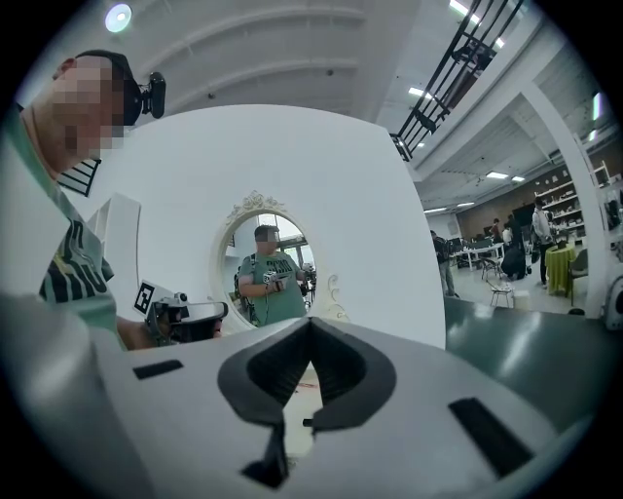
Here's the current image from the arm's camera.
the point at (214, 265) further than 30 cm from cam Yes.
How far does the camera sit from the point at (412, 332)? Roughly 60 cm from the viewpoint.
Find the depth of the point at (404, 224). That's 69 cm.
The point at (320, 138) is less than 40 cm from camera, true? No.
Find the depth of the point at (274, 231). I'd estimate 70 cm.
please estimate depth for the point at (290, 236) Looks like 69 cm.
